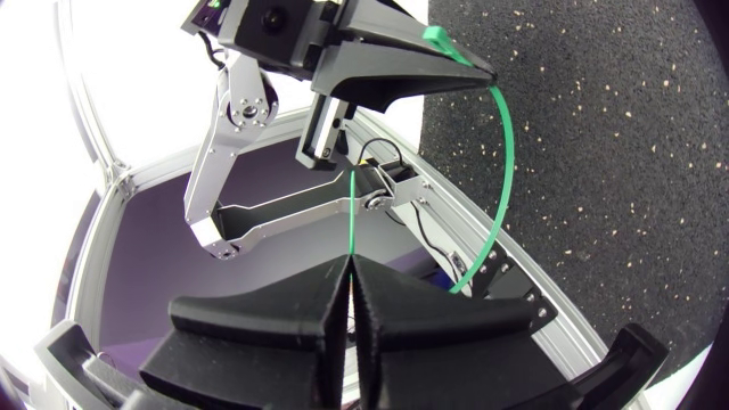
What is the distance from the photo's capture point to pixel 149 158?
0.585m

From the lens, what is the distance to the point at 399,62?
0.347 feet

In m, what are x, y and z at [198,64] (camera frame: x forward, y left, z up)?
(0.528, 0.404, 0.334)

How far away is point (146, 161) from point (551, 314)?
0.965 meters

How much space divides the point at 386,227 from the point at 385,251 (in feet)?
0.506

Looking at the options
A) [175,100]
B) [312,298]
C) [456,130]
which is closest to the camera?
[312,298]

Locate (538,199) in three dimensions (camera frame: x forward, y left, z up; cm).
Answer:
(26.7, -23.2, -1.0)

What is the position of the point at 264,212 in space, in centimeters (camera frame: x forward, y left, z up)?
(41.5, 14.8, -3.4)

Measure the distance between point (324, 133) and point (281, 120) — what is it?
0.580m

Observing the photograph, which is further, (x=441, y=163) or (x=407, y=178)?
(x=407, y=178)

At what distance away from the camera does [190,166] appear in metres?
0.646

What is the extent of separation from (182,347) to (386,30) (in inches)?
5.37

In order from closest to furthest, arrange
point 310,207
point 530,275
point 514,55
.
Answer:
1. point 514,55
2. point 530,275
3. point 310,207

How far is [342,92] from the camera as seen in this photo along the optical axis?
0.131 m

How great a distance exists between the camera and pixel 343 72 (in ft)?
0.396

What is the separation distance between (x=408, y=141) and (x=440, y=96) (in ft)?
0.536

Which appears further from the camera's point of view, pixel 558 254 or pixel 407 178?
pixel 407 178

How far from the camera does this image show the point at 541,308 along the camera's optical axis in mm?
254

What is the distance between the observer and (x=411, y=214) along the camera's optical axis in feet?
2.036

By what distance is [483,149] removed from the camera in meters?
0.335

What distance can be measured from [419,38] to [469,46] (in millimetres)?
258

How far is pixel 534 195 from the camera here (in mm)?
270

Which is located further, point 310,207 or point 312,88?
point 310,207
